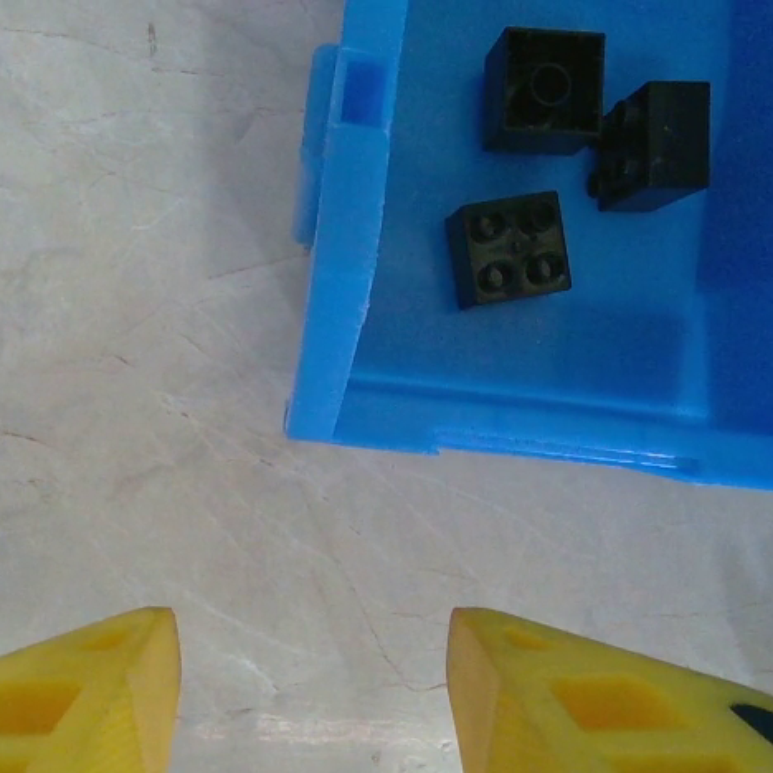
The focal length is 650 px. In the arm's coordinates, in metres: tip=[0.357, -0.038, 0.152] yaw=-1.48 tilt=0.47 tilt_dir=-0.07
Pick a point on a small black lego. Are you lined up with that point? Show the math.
Small black lego: pixel (506, 243)
Going straight down, the gripper lands at: (279, 503)
Gap right in the image ~ 0.071 m
Gap up in the image ~ 0.084 m
Image right, in the arm's axes = (cos(yaw), sin(yaw)) = (cos(-1.48), sin(-1.48)) = (0.091, -0.996)
Image up, in the arm's axes = (-sin(yaw), cos(yaw)) = (0.996, 0.091)
Move = gap right * image right + gap up * image up = 0.071 * (0.091, -0.996) + 0.084 * (0.996, 0.091) = (0.090, -0.063) m
New position = tip + move = (0.357, -0.038) + (0.090, -0.063) = (0.447, -0.101) m
Distance to move = sqrt(0.090**2 + (-0.063)**2) = 0.110 m
Lined up (within 0.02 m)? 0.110 >= 0.02, so no
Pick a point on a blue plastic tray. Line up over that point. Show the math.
Blue plastic tray: pixel (689, 359)
Going straight down, the gripper lands at: (279, 503)
Gap right in the image ~ 0.141 m
Gap up in the image ~ 0.048 m
Image right, in the arm's axes = (cos(yaw), sin(yaw)) = (cos(-1.48), sin(-1.48)) = (0.091, -0.996)
Image up, in the arm's axes = (-sin(yaw), cos(yaw)) = (0.996, 0.091)
Move = gap right * image right + gap up * image up = 0.141 * (0.091, -0.996) + 0.048 * (0.996, 0.091) = (0.061, -0.136) m
New position = tip + move = (0.357, -0.038) + (0.061, -0.136) = (0.418, -0.174) m
Distance to move = sqrt(0.061**2 + (-0.136)**2) = 0.149 m
Lined up already (within 0.02 m)? 0.149 >= 0.02, so no
